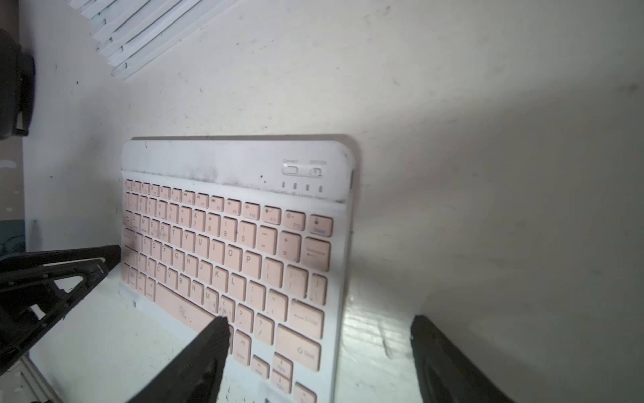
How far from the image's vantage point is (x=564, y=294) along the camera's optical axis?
0.270 ft

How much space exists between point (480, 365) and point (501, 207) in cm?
6.3

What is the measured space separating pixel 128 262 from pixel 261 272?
18.2 centimetres

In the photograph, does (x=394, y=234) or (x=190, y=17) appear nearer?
(x=394, y=234)

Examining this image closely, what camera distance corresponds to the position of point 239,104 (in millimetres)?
152

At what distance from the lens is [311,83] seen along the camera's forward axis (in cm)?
12.6

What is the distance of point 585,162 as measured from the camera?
7.7 cm

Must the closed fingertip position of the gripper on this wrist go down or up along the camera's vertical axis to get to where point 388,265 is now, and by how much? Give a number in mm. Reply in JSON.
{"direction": "up", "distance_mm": 19}

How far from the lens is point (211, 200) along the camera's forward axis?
170 millimetres

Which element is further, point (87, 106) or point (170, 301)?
point (87, 106)

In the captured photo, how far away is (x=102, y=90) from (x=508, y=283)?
0.395 meters

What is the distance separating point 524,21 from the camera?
0.273 feet

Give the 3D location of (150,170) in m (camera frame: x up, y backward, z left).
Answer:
(0.025, -0.210, 0.157)

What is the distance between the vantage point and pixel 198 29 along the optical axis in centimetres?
17.2

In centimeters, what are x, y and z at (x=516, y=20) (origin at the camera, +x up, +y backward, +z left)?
(6.2, -8.4, -7.3)

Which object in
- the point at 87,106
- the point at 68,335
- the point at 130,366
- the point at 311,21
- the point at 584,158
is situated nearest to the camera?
the point at 584,158

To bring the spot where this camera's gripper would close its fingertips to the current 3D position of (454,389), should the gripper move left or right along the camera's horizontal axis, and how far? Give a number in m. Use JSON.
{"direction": "right", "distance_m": 0.040}

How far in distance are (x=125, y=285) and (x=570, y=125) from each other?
35.3 cm

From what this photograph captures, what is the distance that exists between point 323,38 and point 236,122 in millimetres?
74

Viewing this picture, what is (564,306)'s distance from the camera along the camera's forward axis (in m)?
0.082

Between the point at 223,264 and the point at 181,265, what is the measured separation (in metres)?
0.052

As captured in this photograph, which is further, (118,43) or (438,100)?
(118,43)

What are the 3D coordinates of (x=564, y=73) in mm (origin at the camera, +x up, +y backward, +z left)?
(41, -79, -85)

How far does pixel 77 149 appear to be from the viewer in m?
0.300

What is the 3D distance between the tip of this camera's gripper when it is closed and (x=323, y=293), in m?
0.033

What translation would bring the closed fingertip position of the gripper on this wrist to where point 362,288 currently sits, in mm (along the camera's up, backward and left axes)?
(6, -26, -22)

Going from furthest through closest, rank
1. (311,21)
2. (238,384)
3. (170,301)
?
(170,301) > (238,384) > (311,21)
